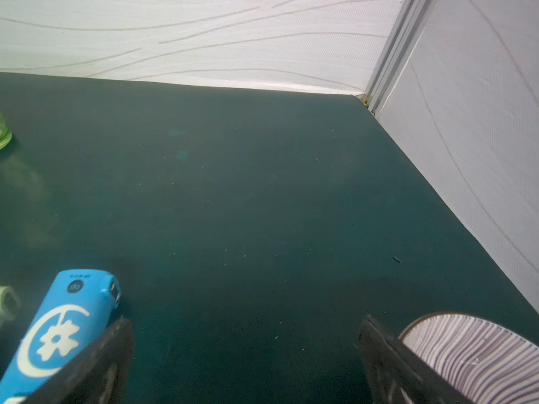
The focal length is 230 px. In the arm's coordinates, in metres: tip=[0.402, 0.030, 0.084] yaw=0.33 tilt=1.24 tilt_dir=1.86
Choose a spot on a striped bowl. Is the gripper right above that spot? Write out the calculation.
Striped bowl: pixel (484, 360)
Where the gripper would land: (230, 372)
Error right in the picture ≈ 0.132 m
Error up in the picture ≈ -0.001 m
Picture right, in the arm's axes = (cos(yaw), sin(yaw)) = (cos(0.33), sin(0.33)) = (0.946, 0.324)
Picture up, in the arm's axes = (-sin(yaw), cos(yaw)) = (-0.324, 0.946)
Move = error right * picture right + error up * picture up = 0.132 * (0.946, 0.324) + (-0.001) * (-0.324, 0.946) = (0.125, 0.042) m
Target = tip + move = (0.402, 0.030) + (0.125, 0.042) = (0.527, 0.072) m
Length of the move = sqrt(0.125^2 + 0.042^2) = 0.132 m
Lined up (within 0.02 m)? 0.132 >= 0.02, so no
